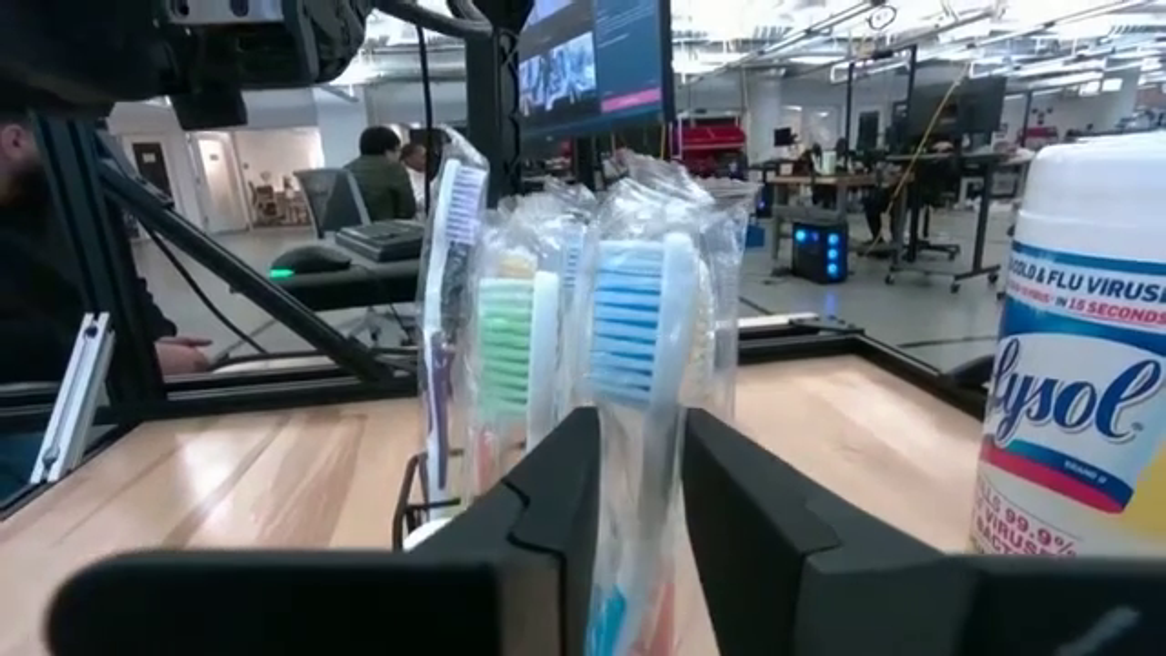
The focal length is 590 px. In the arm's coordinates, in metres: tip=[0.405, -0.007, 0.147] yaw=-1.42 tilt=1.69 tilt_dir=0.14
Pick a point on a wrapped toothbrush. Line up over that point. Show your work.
Wrapped toothbrush: at (636, 356)
Spot straight below the gripper: (639, 429)
Offset right in the image ~ 0.000 m
Offset up in the image ~ -0.002 m
Image right, in the arm's axes = (cos(yaw), sin(yaw)) = (cos(-1.42), sin(-1.42)) = (0.150, -0.989)
Image up, in the arm's axes = (-sin(yaw), cos(yaw)) = (0.989, 0.150)
Move = offset right * image right + offset up * image up = 0.000 * (0.150, -0.989) + (-0.002) * (0.989, 0.150) = (-0.002, 0.000) m
Goal = tip + move = (0.405, -0.007) + (-0.002, 0.000) = (0.403, -0.007) m
Length of the move = sqrt((-0.002)**2 + 0.000**2) = 0.002 m
Lined up before moving (within 0.02 m)? 0.002 < 0.02, so yes
